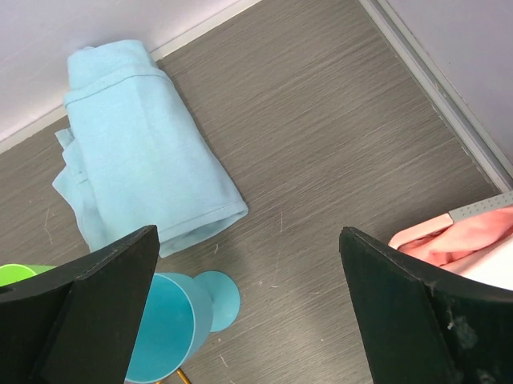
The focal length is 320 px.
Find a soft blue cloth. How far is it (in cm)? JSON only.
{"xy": [141, 167], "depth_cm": 39.8}
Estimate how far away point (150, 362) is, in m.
0.257
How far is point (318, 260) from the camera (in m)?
0.386
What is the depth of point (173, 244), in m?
0.410
